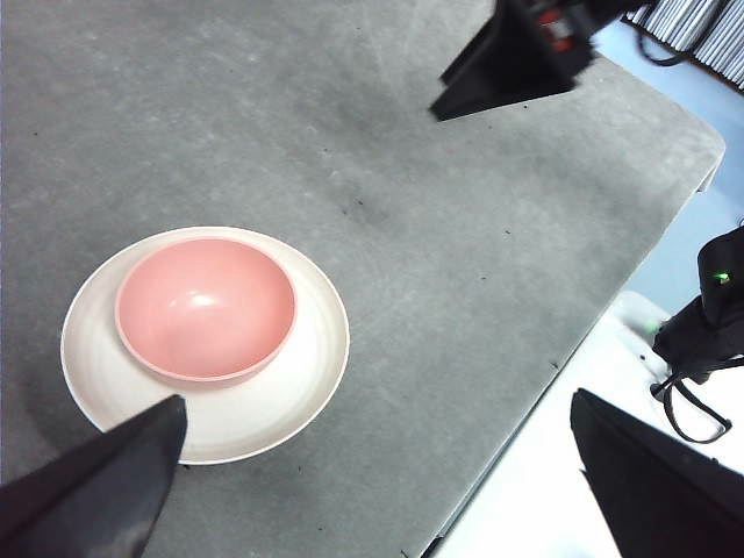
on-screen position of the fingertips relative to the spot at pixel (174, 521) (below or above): above
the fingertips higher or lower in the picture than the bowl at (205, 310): lower
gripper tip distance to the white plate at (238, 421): 258 mm
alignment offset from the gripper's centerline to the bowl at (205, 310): left by 140 mm, then down by 98 mm
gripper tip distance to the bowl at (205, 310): 326 mm
